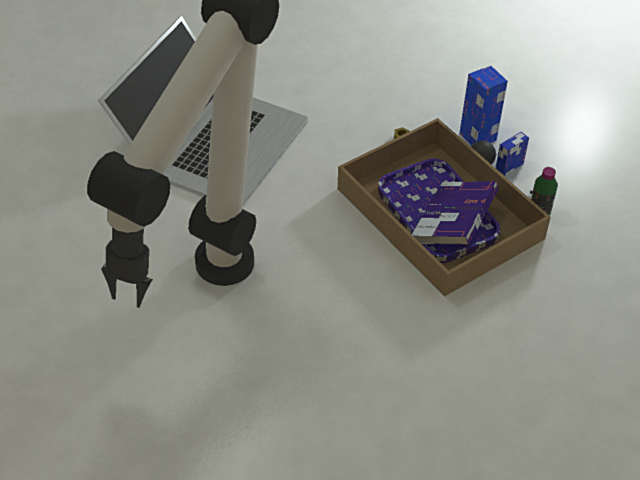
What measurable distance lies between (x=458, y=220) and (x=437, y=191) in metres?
0.143

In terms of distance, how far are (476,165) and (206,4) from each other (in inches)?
34.65

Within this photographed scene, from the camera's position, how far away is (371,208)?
102.10 inches

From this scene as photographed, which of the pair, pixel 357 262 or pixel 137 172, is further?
pixel 357 262

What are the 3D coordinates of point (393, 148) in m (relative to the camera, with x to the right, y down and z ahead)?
(0.176, -0.219, 2.717)

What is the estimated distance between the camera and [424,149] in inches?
109.88

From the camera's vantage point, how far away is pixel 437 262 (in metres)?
2.450

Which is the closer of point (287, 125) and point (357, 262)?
point (357, 262)

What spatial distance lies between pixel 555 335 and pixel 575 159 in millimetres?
556

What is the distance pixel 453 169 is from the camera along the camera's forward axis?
274.6cm

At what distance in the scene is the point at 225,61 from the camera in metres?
2.066

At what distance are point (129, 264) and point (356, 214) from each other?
70.8 cm

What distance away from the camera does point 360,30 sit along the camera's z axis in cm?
310.6

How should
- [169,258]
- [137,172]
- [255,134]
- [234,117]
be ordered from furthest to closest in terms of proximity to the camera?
[255,134] > [169,258] > [234,117] > [137,172]

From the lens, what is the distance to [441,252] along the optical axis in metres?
2.562

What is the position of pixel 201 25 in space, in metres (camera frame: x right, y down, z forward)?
(-0.324, -0.587, 3.106)

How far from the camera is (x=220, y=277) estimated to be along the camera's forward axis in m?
2.466
